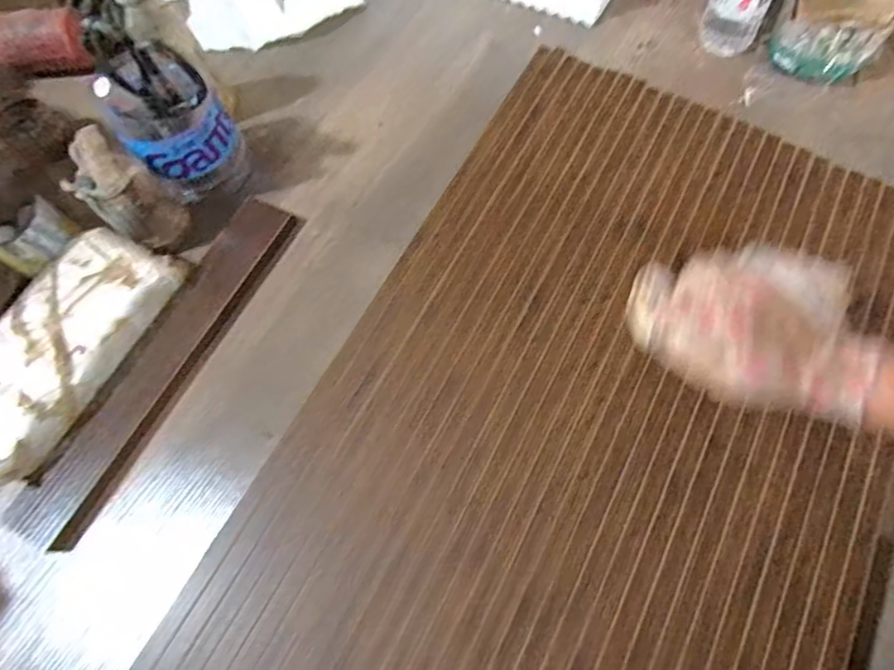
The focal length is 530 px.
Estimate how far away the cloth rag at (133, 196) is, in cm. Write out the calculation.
Endpoints: (69, 144), (181, 243)
Actual size ≈ 14.7 cm
Apparent size = sqrt((181 - 69)^2 + (243 - 144)^2) = 149 px
Depth = focal length * actual size / apparent size = 530 * 14.7 / 149 = 52.3 cm
